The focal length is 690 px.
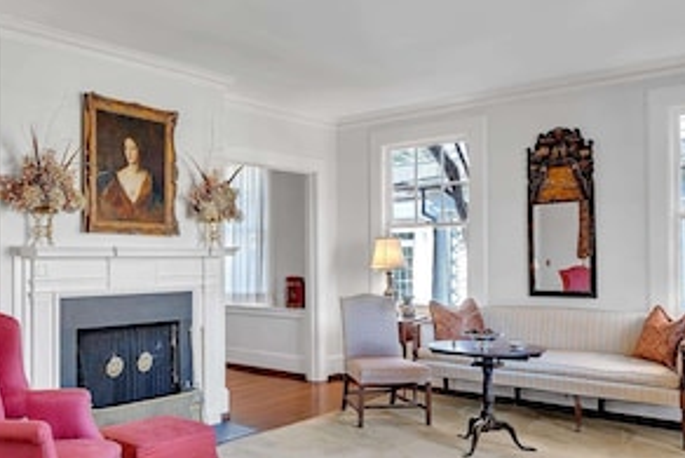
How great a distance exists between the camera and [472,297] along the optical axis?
21.4ft

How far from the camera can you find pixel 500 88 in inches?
248

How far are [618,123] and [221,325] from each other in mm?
3533

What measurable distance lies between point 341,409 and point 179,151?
2.46 meters

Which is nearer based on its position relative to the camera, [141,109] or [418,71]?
[141,109]

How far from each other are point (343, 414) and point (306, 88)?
2711 millimetres

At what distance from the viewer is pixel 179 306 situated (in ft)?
16.3

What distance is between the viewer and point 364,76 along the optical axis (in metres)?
5.61

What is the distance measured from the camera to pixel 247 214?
25.8ft

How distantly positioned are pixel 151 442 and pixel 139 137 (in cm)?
224

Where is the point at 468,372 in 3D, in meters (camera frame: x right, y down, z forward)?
(0.99, 1.20, 5.91)

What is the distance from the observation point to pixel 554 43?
16.7ft

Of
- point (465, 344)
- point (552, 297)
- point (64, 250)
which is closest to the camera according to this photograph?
point (64, 250)

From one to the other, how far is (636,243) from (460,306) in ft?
4.70

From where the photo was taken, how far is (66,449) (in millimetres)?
2775

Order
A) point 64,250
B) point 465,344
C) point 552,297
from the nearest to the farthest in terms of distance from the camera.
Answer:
1. point 64,250
2. point 465,344
3. point 552,297

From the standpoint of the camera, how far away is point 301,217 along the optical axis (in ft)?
24.5

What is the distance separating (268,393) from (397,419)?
1.40 m

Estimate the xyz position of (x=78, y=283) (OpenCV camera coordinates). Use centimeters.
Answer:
(-172, 35, 422)

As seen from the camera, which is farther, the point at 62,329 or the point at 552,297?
the point at 552,297

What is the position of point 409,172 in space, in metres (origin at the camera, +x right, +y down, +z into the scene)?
(0.61, -0.55, 7.01)

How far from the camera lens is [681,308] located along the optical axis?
5.67 meters

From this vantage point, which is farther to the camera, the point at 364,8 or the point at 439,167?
the point at 439,167
